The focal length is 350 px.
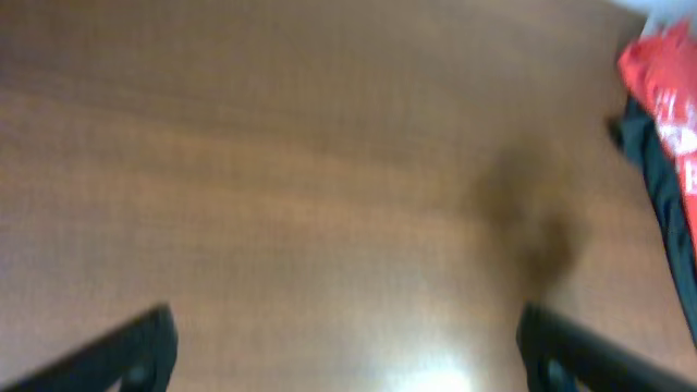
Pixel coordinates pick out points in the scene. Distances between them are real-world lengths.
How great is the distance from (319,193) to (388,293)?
12.6 centimetres

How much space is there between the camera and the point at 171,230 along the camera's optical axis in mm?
303

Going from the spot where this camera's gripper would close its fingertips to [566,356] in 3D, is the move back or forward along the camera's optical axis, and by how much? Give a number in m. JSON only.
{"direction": "back", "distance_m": 0.022}

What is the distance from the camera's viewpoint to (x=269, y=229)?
0.335 meters

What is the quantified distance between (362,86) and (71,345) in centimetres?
35.7

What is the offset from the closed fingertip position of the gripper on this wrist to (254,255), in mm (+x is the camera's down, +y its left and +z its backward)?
(20, 87, -230)

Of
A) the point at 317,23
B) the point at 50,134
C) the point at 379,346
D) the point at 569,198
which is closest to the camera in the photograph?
the point at 50,134

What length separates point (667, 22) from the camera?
72.0 cm

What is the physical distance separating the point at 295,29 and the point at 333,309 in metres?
0.301

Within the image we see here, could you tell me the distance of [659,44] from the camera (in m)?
0.633

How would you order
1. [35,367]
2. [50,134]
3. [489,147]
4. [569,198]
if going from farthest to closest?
[569,198], [489,147], [50,134], [35,367]

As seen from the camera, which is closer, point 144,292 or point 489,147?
point 144,292

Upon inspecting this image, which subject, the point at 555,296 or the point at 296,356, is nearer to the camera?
the point at 296,356

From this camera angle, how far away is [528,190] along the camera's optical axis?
0.478 meters

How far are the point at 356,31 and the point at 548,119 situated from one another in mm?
315

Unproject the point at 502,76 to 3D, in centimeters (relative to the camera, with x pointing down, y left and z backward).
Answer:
(-17.2, -21.7, -50.3)

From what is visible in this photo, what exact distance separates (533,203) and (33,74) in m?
0.552

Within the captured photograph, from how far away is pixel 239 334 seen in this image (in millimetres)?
307

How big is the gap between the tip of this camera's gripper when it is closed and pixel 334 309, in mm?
260

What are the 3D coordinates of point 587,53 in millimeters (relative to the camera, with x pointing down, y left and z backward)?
(-243, -403, -595)

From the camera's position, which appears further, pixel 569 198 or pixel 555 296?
pixel 569 198

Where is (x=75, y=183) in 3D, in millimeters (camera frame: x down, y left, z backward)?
(-11, 222, -283)

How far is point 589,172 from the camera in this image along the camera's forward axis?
53.6 cm

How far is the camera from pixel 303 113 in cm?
37.3

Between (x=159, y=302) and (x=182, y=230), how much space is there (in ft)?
0.201

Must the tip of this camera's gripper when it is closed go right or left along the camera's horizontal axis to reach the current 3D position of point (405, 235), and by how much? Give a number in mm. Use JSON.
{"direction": "right", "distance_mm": 62}

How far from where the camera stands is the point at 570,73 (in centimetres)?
56.6
